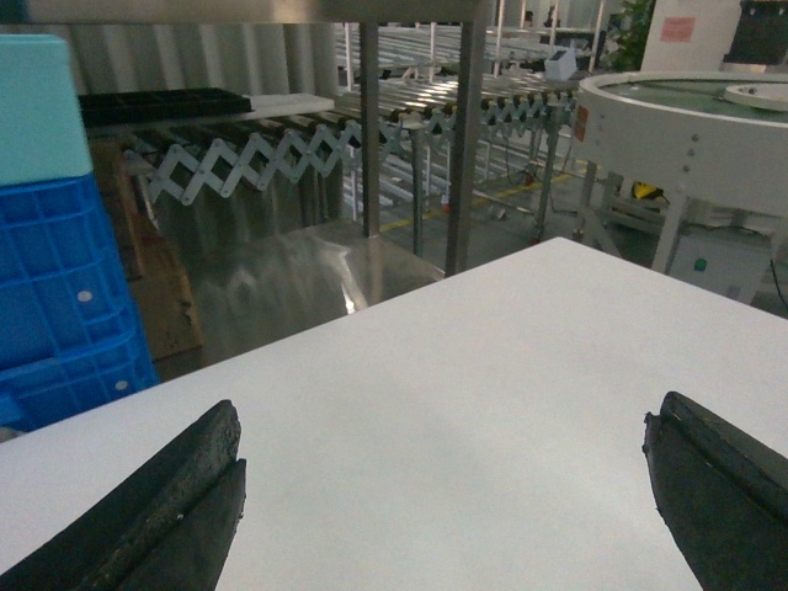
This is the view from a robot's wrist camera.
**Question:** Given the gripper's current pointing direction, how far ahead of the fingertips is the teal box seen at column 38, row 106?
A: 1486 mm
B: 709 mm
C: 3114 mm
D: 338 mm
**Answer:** D: 338 mm

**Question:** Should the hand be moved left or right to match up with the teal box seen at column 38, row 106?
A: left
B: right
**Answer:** A: left

